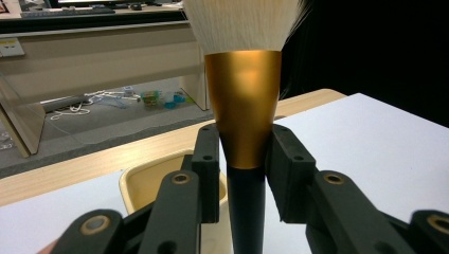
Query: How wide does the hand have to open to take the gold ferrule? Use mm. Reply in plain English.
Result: roughly 22 millimeters
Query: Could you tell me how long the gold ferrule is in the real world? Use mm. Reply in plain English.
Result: 42 millimeters or so.
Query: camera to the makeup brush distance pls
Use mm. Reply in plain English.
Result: Roughly 71 millimeters.
